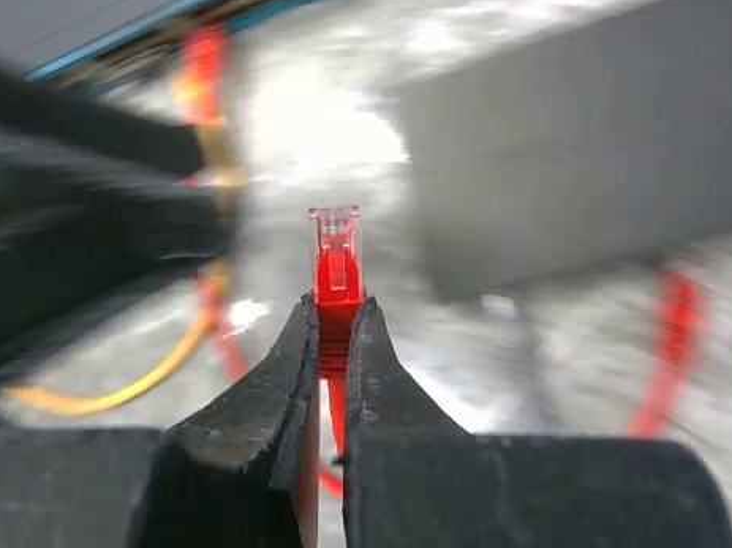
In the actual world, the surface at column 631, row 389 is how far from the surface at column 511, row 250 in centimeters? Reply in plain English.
A straight line from the surface at column 631, row 389 to the surface at column 511, row 250 would be 7.5 centimetres long.

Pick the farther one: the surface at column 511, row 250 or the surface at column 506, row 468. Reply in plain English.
Comparing the surface at column 506, row 468 and the surface at column 511, row 250, the more distant object is the surface at column 511, row 250.

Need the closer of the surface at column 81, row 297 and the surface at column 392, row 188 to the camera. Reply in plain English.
Looking at the surface at column 81, row 297 and the surface at column 392, row 188, what sits nearer the lens is the surface at column 81, row 297.

